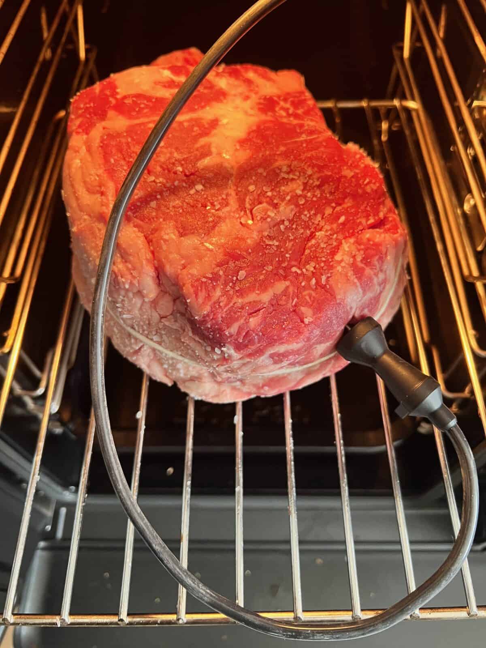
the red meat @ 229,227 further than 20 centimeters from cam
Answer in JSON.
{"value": true}
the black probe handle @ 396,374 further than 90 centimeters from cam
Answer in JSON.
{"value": false}
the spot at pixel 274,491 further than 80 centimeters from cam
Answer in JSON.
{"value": false}
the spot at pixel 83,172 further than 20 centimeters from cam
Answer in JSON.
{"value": true}
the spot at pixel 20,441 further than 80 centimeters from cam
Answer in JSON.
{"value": false}
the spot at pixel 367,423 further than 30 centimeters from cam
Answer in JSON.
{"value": true}
